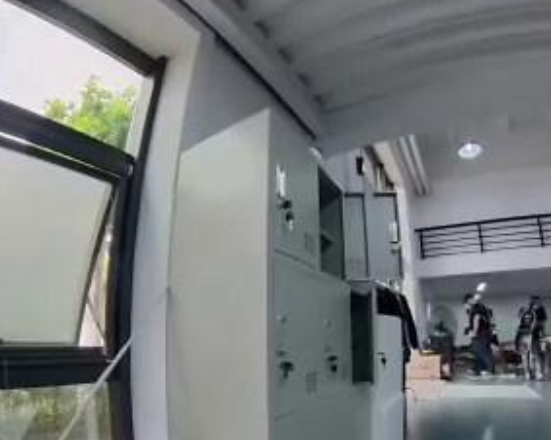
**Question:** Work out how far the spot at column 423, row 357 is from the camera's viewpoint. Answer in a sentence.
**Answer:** The camera sees the spot at column 423, row 357 at a depth of 407.8 centimetres.

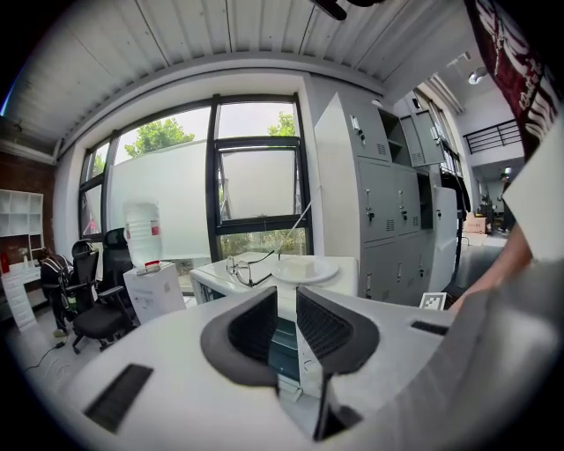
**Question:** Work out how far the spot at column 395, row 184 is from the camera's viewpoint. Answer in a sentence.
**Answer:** The camera sees the spot at column 395, row 184 at a depth of 63.7 centimetres.

